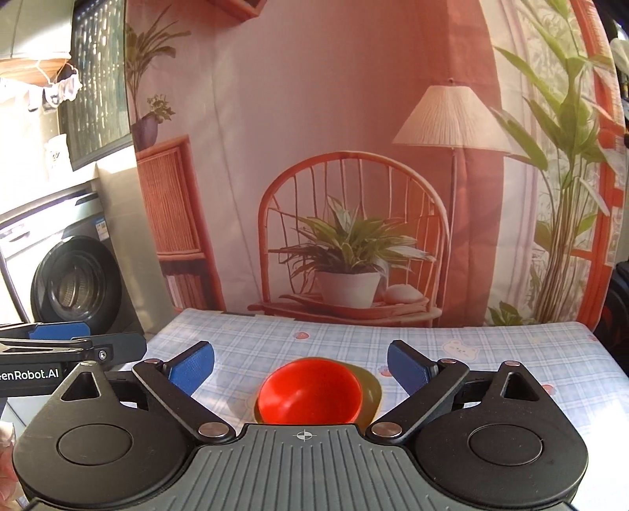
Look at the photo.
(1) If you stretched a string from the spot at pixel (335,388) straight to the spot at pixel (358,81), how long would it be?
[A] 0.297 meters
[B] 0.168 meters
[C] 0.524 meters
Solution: C
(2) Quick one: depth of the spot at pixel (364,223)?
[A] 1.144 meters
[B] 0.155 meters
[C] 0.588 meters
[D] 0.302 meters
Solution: C
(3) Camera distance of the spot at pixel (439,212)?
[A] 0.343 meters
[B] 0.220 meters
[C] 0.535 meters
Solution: C
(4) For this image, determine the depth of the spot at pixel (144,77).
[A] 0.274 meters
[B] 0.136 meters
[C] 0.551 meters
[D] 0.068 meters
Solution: C
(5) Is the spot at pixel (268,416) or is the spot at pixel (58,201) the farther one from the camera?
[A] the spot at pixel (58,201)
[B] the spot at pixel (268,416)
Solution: A
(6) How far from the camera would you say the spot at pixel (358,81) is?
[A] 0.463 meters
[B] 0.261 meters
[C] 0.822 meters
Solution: A
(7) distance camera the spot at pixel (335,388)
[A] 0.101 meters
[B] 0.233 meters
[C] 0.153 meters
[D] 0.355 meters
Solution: D
